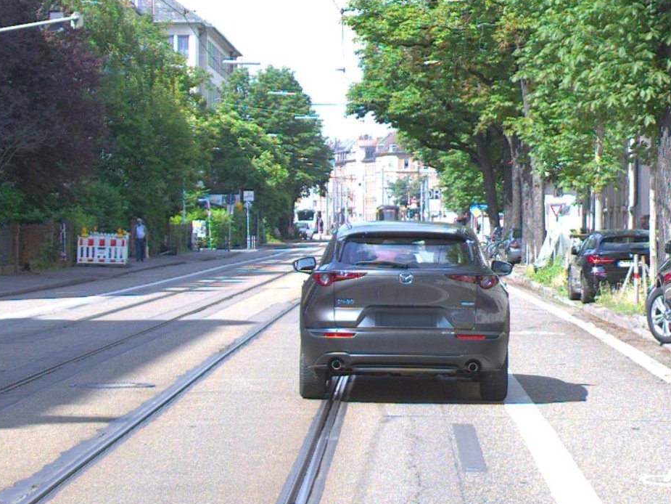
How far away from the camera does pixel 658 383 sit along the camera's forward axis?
78.7 ft

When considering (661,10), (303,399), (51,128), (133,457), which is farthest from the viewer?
(51,128)

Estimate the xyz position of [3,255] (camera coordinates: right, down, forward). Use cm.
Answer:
(-907, 9, 6845)

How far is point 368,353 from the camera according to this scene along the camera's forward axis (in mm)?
20244

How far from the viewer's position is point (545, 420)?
19108 millimetres

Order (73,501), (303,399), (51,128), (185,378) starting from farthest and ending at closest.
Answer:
1. (51,128)
2. (185,378)
3. (303,399)
4. (73,501)

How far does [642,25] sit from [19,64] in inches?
1515

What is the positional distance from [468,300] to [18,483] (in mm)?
6397

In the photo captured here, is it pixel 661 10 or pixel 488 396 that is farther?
pixel 661 10

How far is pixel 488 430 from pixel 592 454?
1.77 m

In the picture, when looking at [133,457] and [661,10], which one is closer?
[133,457]

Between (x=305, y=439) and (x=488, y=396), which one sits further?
(x=488, y=396)

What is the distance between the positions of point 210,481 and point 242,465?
1019mm

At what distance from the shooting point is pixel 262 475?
48.8 ft

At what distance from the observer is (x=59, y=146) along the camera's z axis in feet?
240

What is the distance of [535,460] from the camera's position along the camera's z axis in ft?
52.4

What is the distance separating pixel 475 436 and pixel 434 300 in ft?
9.03

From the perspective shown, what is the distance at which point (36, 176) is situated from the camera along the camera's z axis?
2908 inches

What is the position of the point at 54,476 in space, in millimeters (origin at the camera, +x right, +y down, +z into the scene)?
(-1683, 1331, 14960)

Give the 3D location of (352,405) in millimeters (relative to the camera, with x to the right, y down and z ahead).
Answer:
(134, 1240, 20271)

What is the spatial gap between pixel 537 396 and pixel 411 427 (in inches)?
140

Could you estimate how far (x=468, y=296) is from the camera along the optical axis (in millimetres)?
20161

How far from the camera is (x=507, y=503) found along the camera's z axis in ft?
44.7
